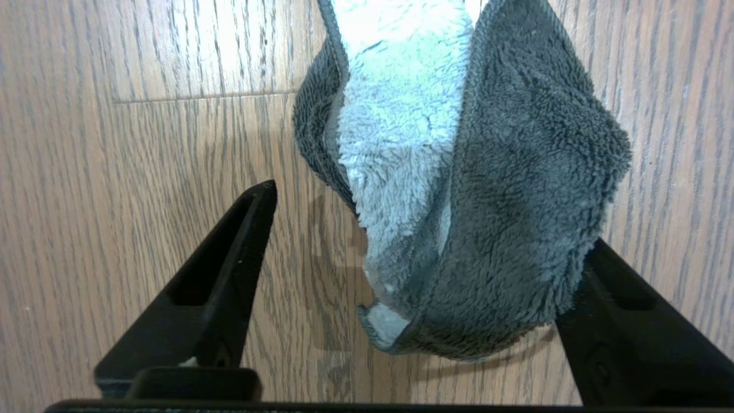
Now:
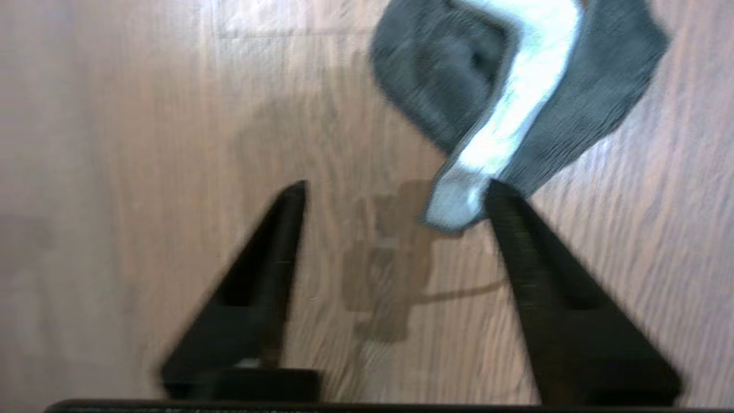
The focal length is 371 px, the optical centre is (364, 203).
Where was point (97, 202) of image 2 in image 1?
out of view
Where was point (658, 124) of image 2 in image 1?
[663, 200]
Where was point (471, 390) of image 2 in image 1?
out of view
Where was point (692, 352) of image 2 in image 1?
out of view
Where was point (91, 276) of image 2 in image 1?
out of view
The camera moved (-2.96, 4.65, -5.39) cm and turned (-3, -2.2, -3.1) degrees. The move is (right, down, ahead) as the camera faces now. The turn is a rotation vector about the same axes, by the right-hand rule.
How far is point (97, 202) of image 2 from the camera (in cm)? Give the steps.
Match in image 1: out of view, so can't triangulate
Estimated depth: about 31.6 cm
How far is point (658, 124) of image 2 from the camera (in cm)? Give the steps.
Match in image 1: (663, 200)
Lens distortion: too large to triangulate
Estimated depth: about 22.5 cm
